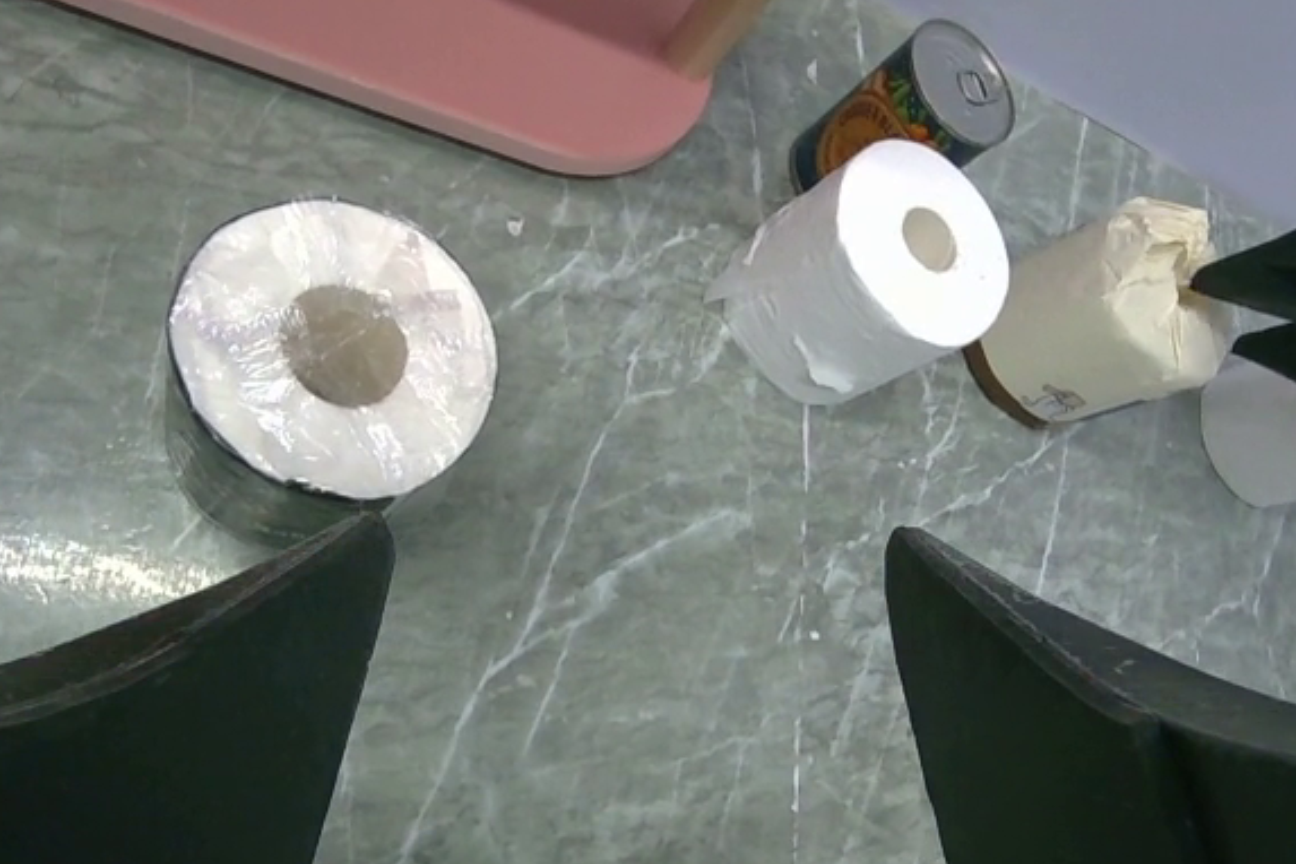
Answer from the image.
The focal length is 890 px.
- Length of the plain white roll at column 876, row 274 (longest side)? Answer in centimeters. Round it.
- 14 cm.
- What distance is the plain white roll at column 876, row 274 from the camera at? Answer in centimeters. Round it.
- 41 cm.
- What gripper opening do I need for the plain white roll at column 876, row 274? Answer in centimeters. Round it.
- 10 cm.
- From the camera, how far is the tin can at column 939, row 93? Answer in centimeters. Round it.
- 45 cm.
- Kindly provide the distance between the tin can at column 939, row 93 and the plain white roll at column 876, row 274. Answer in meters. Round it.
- 0.12 m.
